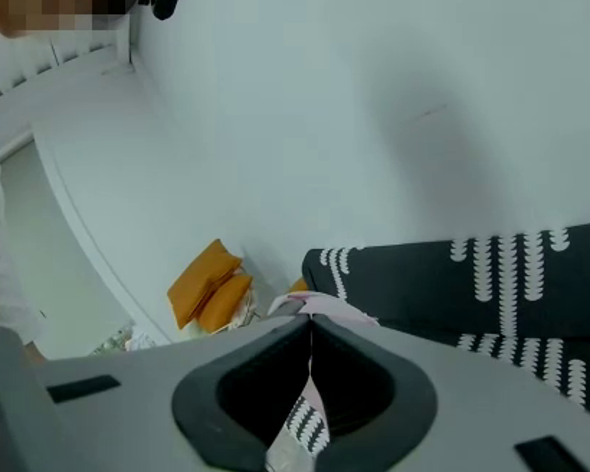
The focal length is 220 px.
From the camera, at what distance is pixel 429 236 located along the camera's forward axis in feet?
1.988

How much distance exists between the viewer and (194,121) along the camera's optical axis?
4.052 ft

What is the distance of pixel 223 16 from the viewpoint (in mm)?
598

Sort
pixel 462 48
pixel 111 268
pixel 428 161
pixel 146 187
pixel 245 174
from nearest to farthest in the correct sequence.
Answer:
pixel 462 48 < pixel 428 161 < pixel 245 174 < pixel 111 268 < pixel 146 187

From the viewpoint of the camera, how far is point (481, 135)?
352 mm

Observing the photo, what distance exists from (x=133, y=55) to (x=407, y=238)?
2557 mm

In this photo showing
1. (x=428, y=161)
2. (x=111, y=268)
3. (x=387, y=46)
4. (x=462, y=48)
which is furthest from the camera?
(x=111, y=268)

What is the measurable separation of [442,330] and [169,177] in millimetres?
1924

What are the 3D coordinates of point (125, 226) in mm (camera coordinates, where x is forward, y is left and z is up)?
(1395, 1243, 38)

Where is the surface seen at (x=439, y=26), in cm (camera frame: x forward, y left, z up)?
(26.9, -29.6, 42.6)

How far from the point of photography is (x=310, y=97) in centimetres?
60.3

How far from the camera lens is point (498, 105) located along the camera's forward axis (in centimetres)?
28.9

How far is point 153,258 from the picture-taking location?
1.468m

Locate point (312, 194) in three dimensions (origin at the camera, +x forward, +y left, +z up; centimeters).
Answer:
(87.5, -7.3, 16.7)

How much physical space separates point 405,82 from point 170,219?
1.685 m

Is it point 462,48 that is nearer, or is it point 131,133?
point 462,48

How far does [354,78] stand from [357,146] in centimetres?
19.7

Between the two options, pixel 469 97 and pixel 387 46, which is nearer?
pixel 469 97

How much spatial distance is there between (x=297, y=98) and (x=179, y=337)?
1.723 metres

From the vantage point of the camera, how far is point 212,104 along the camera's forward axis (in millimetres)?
998

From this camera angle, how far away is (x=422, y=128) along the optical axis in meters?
0.439

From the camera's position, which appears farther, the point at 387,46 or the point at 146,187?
the point at 146,187

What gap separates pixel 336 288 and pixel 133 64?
249.9cm
